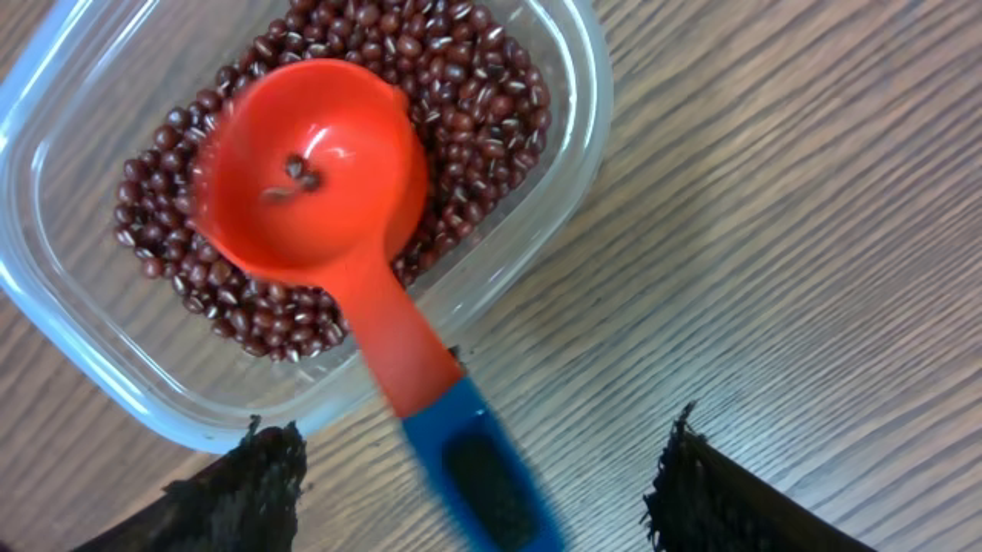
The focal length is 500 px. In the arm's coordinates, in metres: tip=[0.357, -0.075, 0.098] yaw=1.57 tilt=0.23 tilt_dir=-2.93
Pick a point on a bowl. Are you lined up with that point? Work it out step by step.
Bowl: pixel (120, 59)
Spot straight below the gripper: (492, 399)
Offset right in the image ≈ -0.148 m
Offset up in the image ≈ 0.096 m
Image right, in the arm's axes = (cos(yaw), sin(yaw)) = (cos(1.57), sin(1.57)) = (0.001, 1.000)
Image up, in the arm's axes = (-sin(yaw), cos(yaw)) = (-1.000, 0.001)
Move = offset right · image right + offset up · image up = -0.148 · (0.001, 1.000) + 0.096 · (-1.000, 0.001) = (-0.096, -0.148) m
Goal = tip + move = (0.357, -0.075) + (-0.096, -0.148) = (0.261, -0.223) m
Length of the move = √((-0.096)² + (-0.148)²) = 0.176 m
Lined up (within 0.02 m)? 0.176 ≥ 0.02, so no
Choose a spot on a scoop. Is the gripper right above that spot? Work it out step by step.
Scoop: pixel (318, 238)
Spot straight below the gripper: (492, 399)
Offset right in the image ≈ -0.057 m
Offset up in the image ≈ 0.033 m
Image right, in the arm's axes = (cos(yaw), sin(yaw)) = (cos(1.57), sin(1.57)) = (0.001, 1.000)
Image up, in the arm's axes = (-sin(yaw), cos(yaw)) = (-1.000, 0.001)
Move = offset right · image right + offset up · image up = -0.057 · (0.001, 1.000) + 0.033 · (-1.000, 0.001) = (-0.033, -0.057) m
Goal = tip + move = (0.357, -0.075) + (-0.033, -0.057) = (0.324, -0.132) m
Length of the move = √((-0.033)² + (-0.057)²) = 0.066 m
Lined up (within 0.02 m)? 0.066 ≥ 0.02, so no
